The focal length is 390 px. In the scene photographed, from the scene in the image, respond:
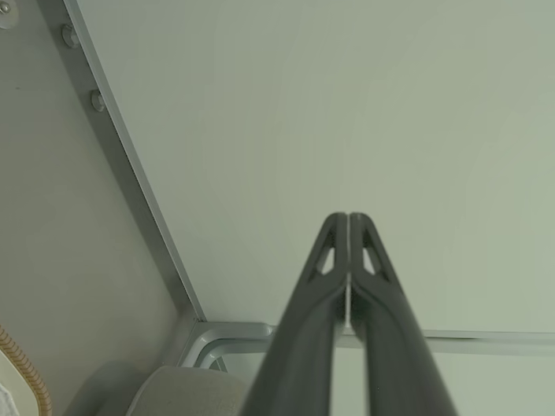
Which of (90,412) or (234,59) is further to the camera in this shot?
(90,412)

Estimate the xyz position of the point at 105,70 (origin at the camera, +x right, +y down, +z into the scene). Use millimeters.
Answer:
(-263, -215, 630)

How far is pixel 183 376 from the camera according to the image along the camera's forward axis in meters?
0.71

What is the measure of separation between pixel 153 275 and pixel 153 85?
0.44 meters

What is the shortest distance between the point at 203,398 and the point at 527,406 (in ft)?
2.76

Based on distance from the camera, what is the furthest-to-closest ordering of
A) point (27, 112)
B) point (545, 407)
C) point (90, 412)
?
point (545, 407) → point (90, 412) → point (27, 112)

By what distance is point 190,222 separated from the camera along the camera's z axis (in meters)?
0.78

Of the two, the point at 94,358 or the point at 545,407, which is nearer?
the point at 94,358

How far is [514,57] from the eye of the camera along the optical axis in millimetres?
465

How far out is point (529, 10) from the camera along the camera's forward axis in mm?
429

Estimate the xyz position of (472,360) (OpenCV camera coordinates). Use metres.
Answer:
(0.459, 0.363, 0.844)

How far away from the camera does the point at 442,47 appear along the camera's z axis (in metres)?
0.49

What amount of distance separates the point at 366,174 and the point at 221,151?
9.77 inches

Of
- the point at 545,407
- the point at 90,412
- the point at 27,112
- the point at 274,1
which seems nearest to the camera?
the point at 274,1

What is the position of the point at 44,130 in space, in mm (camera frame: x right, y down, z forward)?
(-352, -120, 631)

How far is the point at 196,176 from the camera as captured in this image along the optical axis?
2.327 feet

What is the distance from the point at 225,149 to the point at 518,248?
552 mm

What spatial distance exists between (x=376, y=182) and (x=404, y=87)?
166 mm

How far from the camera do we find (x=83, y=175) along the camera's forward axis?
70.6 centimetres

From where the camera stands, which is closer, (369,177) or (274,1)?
(274,1)

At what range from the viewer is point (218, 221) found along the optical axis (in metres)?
0.76

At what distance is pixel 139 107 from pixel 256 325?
548 millimetres

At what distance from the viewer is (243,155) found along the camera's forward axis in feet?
2.17
